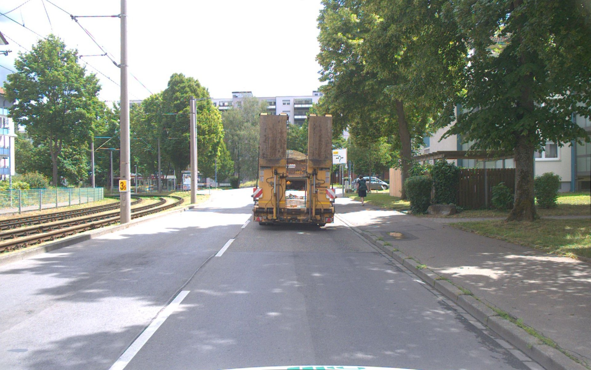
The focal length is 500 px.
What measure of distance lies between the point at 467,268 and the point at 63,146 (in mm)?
54686

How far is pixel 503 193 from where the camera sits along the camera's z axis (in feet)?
61.7

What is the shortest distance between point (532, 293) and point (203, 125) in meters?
57.7

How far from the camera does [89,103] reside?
155 feet

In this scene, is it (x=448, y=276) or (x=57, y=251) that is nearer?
(x=448, y=276)

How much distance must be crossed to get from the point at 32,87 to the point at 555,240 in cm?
4700

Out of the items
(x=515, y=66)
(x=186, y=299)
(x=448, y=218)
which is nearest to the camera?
(x=186, y=299)

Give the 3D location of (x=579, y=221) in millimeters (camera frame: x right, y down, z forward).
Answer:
(7521, 1009, 13409)

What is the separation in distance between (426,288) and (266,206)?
825 cm

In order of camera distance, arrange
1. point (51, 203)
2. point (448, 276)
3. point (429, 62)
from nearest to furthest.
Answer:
1. point (448, 276)
2. point (429, 62)
3. point (51, 203)

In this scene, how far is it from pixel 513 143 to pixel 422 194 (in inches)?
230

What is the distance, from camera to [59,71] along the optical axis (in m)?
46.4

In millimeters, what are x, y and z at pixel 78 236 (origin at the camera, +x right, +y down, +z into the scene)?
(-6180, 1441, 13840)

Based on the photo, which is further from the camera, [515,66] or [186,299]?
[515,66]

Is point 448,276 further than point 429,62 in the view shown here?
No

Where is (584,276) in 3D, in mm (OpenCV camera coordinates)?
(4187, 1323, 7325)

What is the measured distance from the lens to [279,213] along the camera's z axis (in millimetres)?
15024

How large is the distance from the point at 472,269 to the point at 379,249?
10.9ft

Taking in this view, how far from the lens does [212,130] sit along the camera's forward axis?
62747 mm

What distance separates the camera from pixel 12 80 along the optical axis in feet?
151

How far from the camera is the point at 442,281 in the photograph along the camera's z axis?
7.43 metres

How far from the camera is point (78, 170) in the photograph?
54.9 meters

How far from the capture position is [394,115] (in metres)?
26.5
